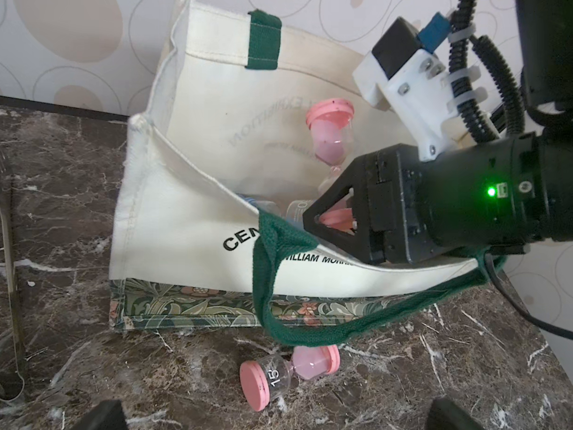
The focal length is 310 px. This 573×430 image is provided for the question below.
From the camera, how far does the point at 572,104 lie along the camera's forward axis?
0.142 meters

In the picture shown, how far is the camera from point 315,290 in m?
0.293

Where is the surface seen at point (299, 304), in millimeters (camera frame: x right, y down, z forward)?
(14, 101, 372)

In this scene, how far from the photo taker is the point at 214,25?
0.732ft

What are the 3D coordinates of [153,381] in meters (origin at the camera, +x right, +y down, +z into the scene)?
(-0.122, 0.143, 0.274)

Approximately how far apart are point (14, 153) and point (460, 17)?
0.425m

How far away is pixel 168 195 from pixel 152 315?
176 millimetres

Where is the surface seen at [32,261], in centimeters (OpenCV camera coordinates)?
(-24.2, 4.2, 28.9)

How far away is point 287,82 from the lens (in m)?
0.289

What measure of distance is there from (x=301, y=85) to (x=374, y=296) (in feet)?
0.723

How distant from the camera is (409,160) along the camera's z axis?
19.2cm

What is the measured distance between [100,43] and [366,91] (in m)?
0.350

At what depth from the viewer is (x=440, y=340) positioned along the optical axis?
45.1cm

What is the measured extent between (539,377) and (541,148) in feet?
1.678

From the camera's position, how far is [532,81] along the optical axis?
0.151 m

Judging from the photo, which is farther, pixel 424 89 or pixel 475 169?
pixel 424 89

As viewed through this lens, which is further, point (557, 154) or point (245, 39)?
point (245, 39)

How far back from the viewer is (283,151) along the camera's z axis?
346mm

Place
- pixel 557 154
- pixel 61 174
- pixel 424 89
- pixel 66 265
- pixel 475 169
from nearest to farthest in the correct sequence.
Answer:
pixel 557 154
pixel 475 169
pixel 424 89
pixel 66 265
pixel 61 174

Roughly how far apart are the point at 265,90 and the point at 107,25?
0.246 metres

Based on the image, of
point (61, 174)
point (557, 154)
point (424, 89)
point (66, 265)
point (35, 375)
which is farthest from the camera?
point (61, 174)

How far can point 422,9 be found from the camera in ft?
1.583

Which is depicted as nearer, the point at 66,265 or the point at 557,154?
the point at 557,154
